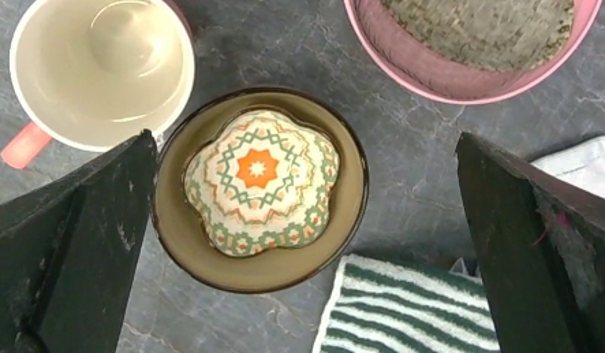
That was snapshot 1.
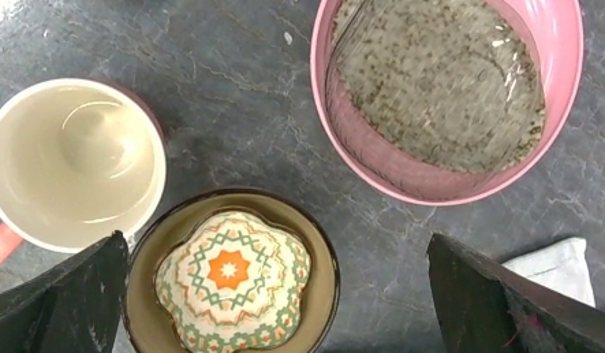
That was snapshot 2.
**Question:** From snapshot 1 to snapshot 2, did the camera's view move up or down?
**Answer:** up

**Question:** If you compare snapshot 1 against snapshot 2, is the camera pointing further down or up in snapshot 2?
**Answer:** up

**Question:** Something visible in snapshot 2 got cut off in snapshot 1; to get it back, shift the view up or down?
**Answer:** up

